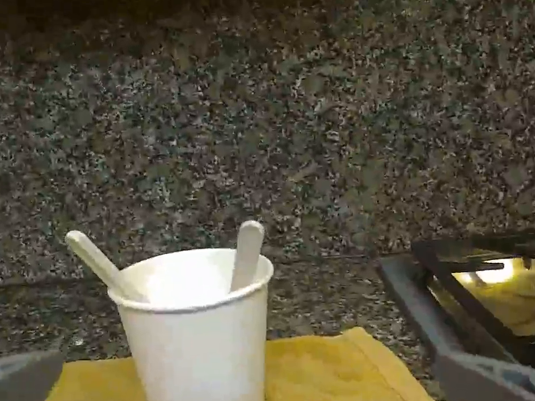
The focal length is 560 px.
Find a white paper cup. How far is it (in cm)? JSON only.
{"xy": [197, 335], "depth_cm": 26.8}
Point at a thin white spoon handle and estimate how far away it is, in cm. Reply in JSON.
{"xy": [248, 240], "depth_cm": 25.8}
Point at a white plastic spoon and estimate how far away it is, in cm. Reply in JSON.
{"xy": [95, 260], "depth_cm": 26.8}
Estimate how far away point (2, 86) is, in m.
0.598
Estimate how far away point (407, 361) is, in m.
0.404
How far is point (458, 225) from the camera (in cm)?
64.6
